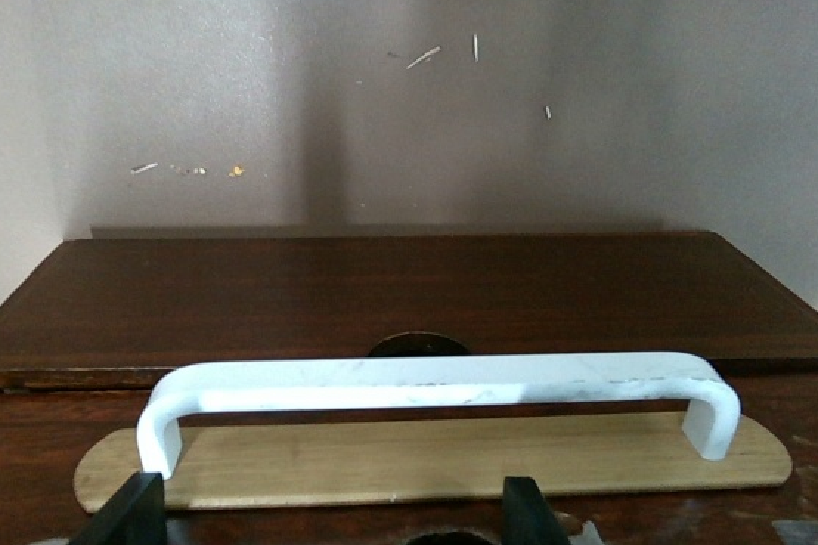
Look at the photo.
Sideways move to line up with the white handle seen at (340,384), please. Use a full sentence.
Centering the tool tip on the white handle seen at (340,384) calls for a sideways translation of 3 millimeters to the right.

Wrist camera view: which way, up or down, to aim the gripper at the white handle seen at (340,384)? Use a full sentence.
To line up on the white handle seen at (340,384), the camera view shows the gripper should go up.

